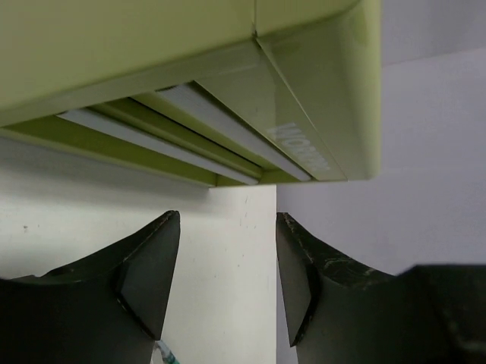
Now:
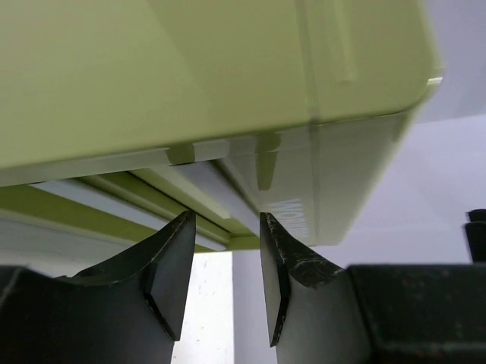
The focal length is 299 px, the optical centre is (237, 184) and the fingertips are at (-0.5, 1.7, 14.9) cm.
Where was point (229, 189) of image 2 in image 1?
[226, 116]
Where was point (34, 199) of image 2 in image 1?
[68, 129]
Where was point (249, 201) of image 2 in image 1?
[251, 128]
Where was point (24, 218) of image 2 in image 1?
[67, 149]
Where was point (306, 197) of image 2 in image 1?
[299, 121]
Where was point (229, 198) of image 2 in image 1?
[232, 126]
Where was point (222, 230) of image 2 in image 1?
[253, 165]
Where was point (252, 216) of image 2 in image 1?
[268, 148]
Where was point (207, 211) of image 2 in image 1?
[230, 144]
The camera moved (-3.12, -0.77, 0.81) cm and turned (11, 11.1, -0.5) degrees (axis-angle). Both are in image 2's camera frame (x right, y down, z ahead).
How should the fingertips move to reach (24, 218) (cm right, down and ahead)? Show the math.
In image 1: (67, 149)
Lens distortion: small
Corrected for the turn = (67, 149) rotated by (-11, -11.1, 0.5) degrees = (-19, 204)
Parallax in x = -19 - 24 = -43 px
Pixels from centre = -19 - 237 = -256 px
Depth = (focal length * move right - pixels from centre * move ahead) / parallax = (299 * (-3.12) - (-256) * 0.81) / (-43) = (-932.88 - (-207.36)) / (-43) = -725.52 / (-43) = 16.9 cm
Right of the camera ≈ -12.2 cm
Down from the camera ≈ 1.9 cm
Offset = (right, down, depth) - fingertips = (-12.2, 1.9, 16.9) - (-0.5, 1.7, 14.9) = (-11.7, 0.2, 2.0) cm
Between the fingers? no
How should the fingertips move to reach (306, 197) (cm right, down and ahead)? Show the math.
In image 1: (299, 121)
Lens distortion: small
Corrected for the turn = (299, 121) rotated by (-11, -11.1, 0.5) degrees = (240, 180)
Parallax in x = 240 - 306 = -66 px
Pixels from centre = 240 - 237 = 3 px
Depth = (focal length * move right - pixels from centre * move ahead) / parallax = (299 * (-3.12) - 3 * 0.81) / (-66) = (-932.88 - 2.43) / (-66) = -935.31 / (-66) = 14.2 cm
Right of the camera = (x - centre x) * depth / focal length = (306 - 237) * 14.2 / 299 = 3.3 cm
Down from the camera = (y - centre y) * depth / focal length = (197 - 184) * 14.2 / 299 = 0.6 cm
Offset = (right, down, depth) - fingertips = (3.3, 0.6, 14.2) - (-0.5, 1.7, 14.9) = (3.8, -1.1, -0.7) cm
Between the fingers? maybe
